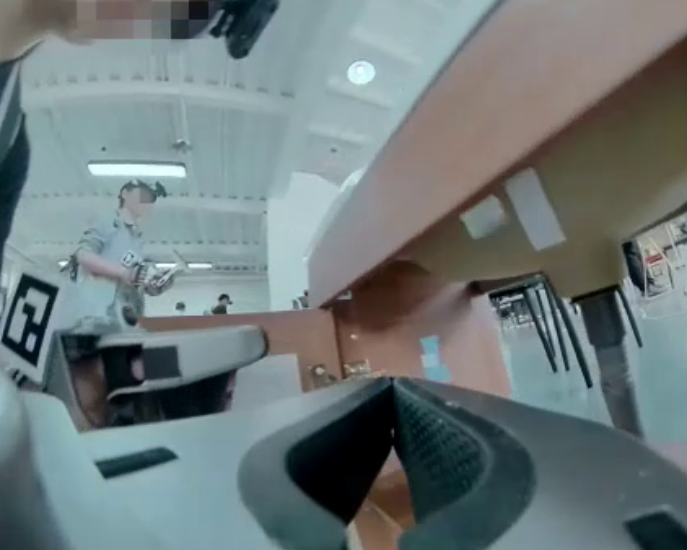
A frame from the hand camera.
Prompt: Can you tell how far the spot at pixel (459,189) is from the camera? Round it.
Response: ~4 in.

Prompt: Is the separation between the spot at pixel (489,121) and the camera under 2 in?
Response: No.

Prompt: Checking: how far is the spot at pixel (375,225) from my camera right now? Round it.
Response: ~7 in.

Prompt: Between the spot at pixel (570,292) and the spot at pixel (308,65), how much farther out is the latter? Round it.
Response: ~59 in.

